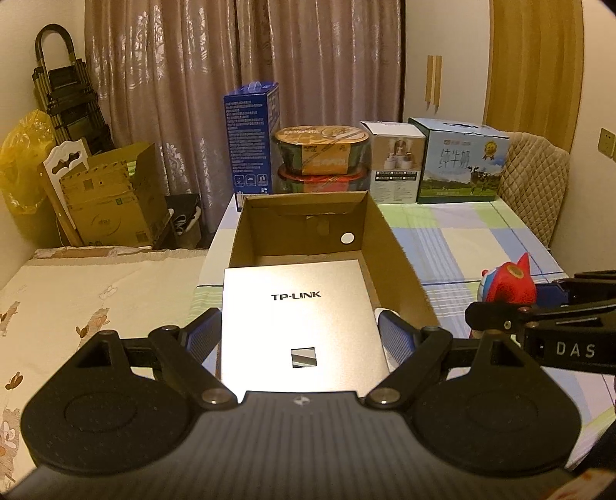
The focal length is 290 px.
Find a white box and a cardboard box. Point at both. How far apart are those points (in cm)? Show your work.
White box: at (277, 309), depth ≈ 15.2 cm
Cardboard box: at (465, 155), depth ≈ 61.4 cm
Difference across the image ≈ 49.4 cm
Depth difference = 61.4 − 15.2 = 46.2 cm
Total distance = √(difference across the image² + depth difference²) = √(49.4² + 46.2²) = 67.6 cm
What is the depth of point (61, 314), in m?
0.736
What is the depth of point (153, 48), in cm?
118.0
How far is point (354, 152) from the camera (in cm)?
58.7
